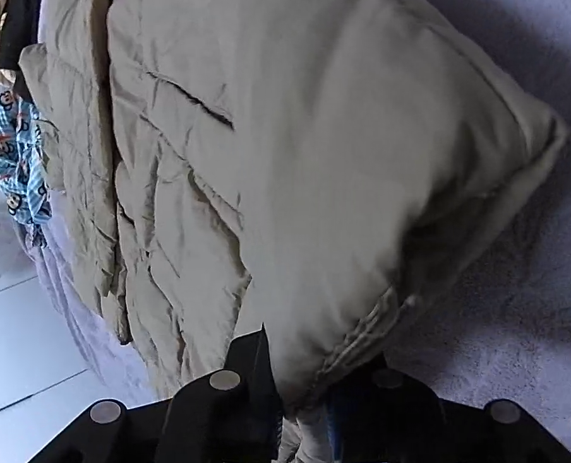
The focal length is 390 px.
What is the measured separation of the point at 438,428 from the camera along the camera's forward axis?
63mm

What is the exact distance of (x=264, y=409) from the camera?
7.7 cm

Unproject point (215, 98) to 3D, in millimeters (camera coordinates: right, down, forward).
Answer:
(-31, -58, 162)

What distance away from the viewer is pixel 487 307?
11.5 centimetres

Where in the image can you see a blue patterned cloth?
(12, 161)

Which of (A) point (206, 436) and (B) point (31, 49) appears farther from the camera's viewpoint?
(B) point (31, 49)

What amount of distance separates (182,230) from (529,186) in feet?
0.591

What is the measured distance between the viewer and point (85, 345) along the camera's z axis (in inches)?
41.12

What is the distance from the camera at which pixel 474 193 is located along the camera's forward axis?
6.2 centimetres

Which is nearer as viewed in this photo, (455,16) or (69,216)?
(455,16)

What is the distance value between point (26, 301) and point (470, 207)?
2582 millimetres

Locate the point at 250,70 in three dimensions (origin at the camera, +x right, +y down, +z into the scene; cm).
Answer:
(-0.9, -3.8, 8.6)

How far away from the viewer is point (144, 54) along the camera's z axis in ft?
0.713

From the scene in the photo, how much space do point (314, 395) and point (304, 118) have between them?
0.061 meters

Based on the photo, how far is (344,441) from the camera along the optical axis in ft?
0.228

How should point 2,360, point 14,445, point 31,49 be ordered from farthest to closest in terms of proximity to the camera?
point 2,360 → point 14,445 → point 31,49

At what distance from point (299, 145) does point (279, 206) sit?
1.4 centimetres

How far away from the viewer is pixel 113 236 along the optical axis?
15.92 inches
